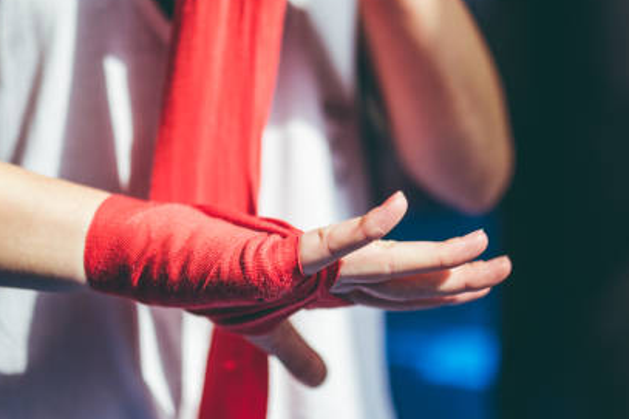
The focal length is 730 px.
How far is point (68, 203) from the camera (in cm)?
36.8
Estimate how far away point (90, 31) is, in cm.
43.5
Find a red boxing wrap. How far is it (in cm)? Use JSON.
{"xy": [203, 263], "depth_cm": 34.0}
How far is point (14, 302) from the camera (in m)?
0.429
